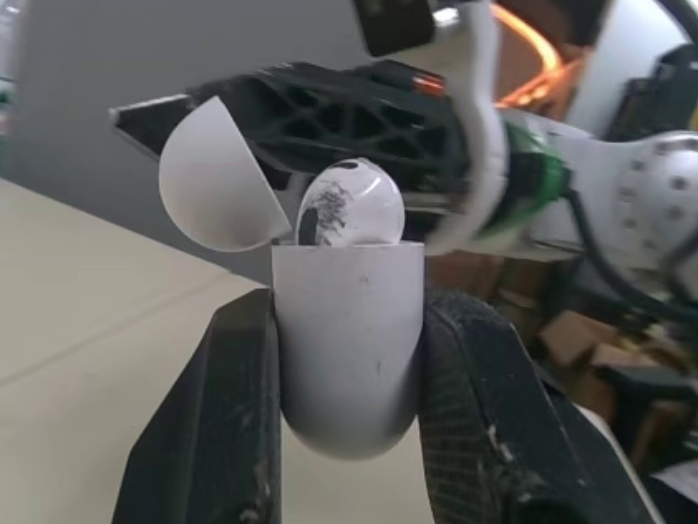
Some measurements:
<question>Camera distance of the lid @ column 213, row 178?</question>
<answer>Approx. 0.102 m</answer>
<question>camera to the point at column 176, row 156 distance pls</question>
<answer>Approx. 0.101 m</answer>
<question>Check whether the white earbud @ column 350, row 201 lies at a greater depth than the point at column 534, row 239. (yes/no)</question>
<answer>No</answer>
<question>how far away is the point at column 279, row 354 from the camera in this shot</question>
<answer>Approx. 0.087 m</answer>
